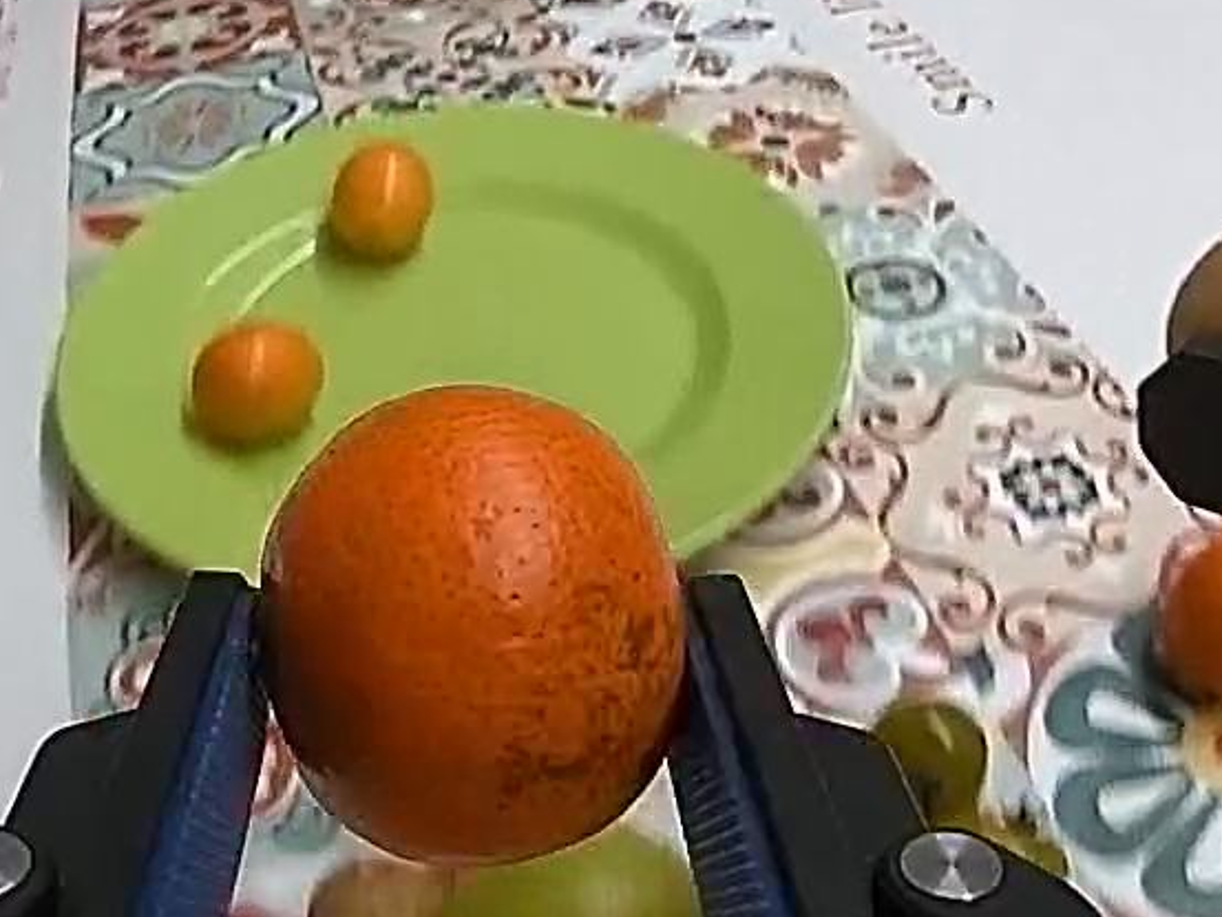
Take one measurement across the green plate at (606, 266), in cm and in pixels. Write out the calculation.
True span ≈ 21.7 cm
Edges: (61, 349), (847, 321)
Span in pixels = √((847 - 61)² + (349 - 321)²) = 786 px
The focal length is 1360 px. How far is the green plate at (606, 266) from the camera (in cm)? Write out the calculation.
Distance from the camera = focal length × true span / span in pixels = 1360 × 21.7 / 786 = 37.5 cm
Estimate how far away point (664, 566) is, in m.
0.109
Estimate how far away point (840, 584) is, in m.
0.307
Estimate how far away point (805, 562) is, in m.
0.313
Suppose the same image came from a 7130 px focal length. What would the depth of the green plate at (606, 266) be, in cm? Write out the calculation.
Distance from the camera = focal length × true span / span in pixels = 7130 × 21.7 / 786 = 196.8 cm
